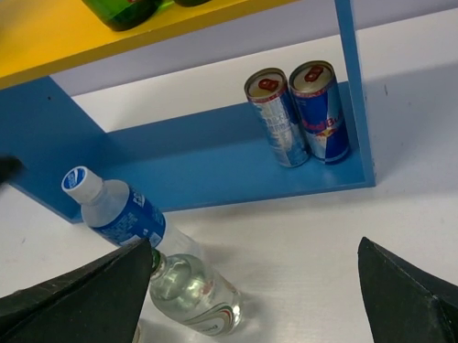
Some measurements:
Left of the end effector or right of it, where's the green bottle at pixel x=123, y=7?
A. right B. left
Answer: B
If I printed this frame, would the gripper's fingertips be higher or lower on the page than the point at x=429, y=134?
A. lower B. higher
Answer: A
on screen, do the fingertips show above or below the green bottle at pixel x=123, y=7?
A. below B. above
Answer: A
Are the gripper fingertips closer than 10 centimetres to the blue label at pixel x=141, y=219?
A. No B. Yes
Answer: A
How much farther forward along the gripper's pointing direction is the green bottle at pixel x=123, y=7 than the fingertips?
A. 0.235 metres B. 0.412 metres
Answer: A
